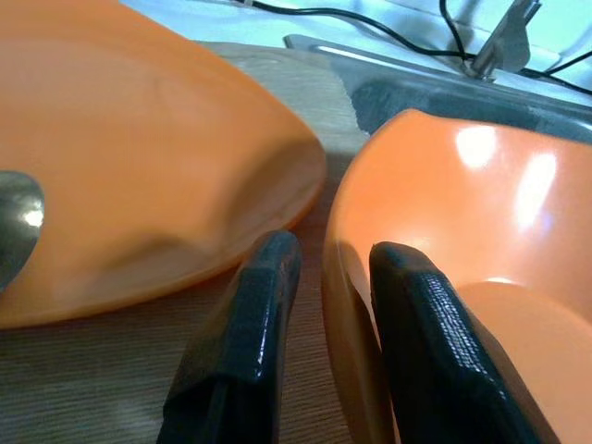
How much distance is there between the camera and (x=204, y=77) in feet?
0.79

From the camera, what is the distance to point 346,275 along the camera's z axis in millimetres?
97

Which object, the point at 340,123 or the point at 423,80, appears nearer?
the point at 340,123

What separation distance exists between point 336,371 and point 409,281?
0.094ft

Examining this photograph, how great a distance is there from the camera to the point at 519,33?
40.6cm

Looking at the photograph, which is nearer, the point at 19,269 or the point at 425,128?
the point at 19,269

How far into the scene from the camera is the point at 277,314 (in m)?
0.07

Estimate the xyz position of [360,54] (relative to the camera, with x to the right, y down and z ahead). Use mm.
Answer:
(63, -178, 392)

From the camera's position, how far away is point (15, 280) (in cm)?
11.5

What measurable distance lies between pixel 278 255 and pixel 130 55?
211mm

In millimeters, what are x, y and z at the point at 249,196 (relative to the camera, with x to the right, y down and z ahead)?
(-24, -13, 176)

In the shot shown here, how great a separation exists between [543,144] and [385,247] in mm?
134

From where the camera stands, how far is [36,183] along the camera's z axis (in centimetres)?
14.1

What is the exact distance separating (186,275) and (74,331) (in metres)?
0.04

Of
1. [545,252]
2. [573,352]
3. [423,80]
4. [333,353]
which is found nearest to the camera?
[333,353]

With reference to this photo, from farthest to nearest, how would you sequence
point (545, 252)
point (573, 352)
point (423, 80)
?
point (423, 80), point (545, 252), point (573, 352)

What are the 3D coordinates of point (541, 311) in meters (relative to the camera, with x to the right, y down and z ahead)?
(0.112, 0.040, 0.174)

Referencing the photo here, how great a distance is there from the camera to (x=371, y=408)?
2.85 inches

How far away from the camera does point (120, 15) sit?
0.25 m

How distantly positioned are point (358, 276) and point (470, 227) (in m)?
0.10

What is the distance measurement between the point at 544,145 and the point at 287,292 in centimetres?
16.1

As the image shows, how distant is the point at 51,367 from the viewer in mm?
107

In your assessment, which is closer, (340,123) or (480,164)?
(480,164)
